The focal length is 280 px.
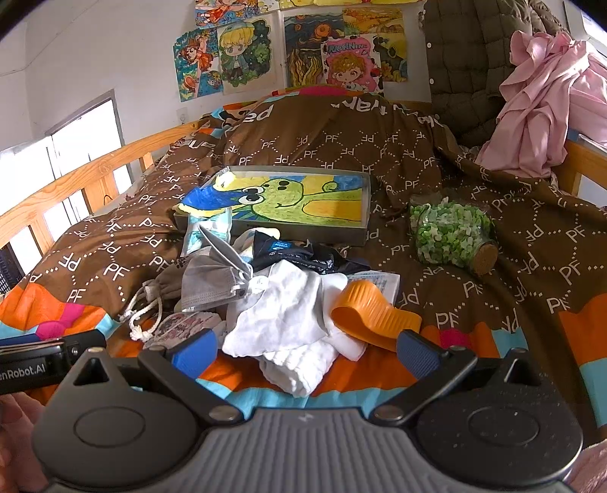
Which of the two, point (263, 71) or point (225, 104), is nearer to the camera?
point (263, 71)

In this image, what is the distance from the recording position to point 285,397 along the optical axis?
24.3cm

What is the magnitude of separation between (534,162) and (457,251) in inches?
10.94

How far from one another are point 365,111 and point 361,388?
744 millimetres

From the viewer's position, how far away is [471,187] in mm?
498

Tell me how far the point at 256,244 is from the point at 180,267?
10.3 centimetres

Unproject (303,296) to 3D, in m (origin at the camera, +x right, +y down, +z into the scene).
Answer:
(-0.004, 0.035, 0.294)

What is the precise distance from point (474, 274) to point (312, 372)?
254 mm

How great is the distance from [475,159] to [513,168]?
0.152 m

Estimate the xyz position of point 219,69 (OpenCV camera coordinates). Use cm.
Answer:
(-41.4, -91.4, 105.0)

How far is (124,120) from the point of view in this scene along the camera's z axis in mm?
1233

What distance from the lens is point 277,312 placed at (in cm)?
26.9

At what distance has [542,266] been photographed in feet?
0.888

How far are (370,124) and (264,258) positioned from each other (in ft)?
1.898

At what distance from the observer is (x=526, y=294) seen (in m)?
0.257

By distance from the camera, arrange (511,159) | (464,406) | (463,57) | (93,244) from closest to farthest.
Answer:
(464,406), (93,244), (511,159), (463,57)

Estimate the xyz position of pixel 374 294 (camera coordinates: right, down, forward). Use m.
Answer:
(0.070, 0.032, 0.286)

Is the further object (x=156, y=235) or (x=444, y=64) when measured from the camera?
(x=444, y=64)

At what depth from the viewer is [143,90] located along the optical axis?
3.693 ft

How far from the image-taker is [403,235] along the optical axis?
0.451 m

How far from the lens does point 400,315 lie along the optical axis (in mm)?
291

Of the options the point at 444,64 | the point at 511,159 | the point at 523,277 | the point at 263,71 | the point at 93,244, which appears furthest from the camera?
the point at 263,71

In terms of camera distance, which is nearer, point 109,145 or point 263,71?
point 263,71
